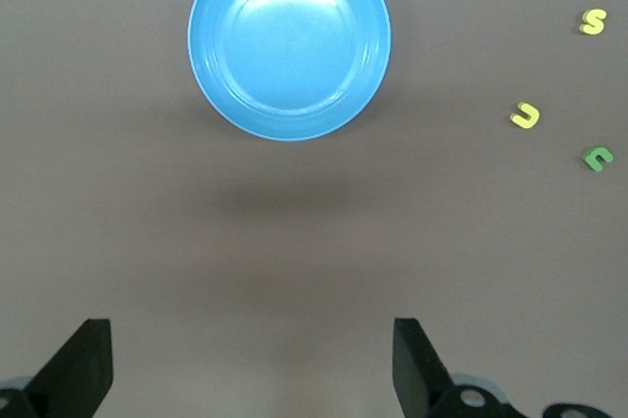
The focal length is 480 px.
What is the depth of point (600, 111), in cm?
50.1
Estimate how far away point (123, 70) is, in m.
0.502
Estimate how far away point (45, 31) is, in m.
0.493
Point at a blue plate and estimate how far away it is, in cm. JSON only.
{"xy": [290, 37], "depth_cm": 48.5}
